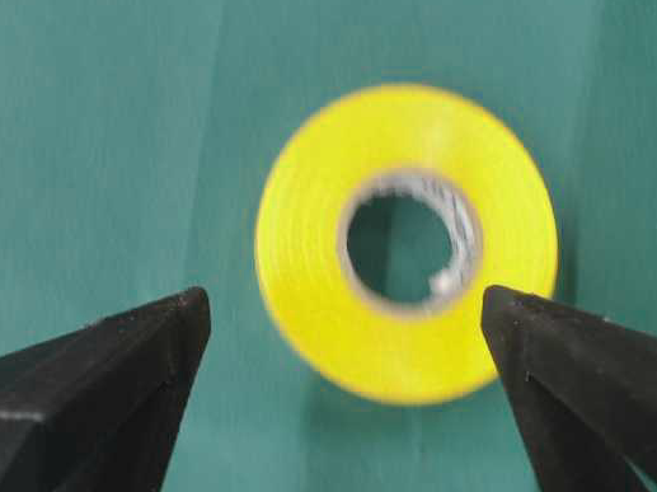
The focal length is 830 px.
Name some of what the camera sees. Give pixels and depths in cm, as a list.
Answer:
- yellow tape (406, 243): 22.3 cm

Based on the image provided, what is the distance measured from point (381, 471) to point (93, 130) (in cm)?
11.7

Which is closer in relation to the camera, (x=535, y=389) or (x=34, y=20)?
(x=535, y=389)

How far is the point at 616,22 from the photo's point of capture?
240 millimetres

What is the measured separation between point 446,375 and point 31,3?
14.3 cm

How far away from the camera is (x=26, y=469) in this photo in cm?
8.3

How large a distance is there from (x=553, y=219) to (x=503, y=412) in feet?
0.178

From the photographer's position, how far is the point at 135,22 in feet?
0.721

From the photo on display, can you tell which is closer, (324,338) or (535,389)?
(535,389)

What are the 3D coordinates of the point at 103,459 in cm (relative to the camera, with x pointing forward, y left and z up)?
(12.4, 3.4, -3.2)

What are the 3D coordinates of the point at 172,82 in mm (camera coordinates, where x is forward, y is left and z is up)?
(220, 41, 43)

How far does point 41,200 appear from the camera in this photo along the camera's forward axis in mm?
211

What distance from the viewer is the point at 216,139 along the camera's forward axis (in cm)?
22.0

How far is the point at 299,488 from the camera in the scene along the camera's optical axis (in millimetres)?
213

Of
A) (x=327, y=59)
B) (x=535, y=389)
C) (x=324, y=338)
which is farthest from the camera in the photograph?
(x=327, y=59)

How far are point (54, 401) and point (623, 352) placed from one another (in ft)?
0.231

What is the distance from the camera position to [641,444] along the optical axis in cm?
9.0

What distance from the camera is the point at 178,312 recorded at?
13.6 centimetres
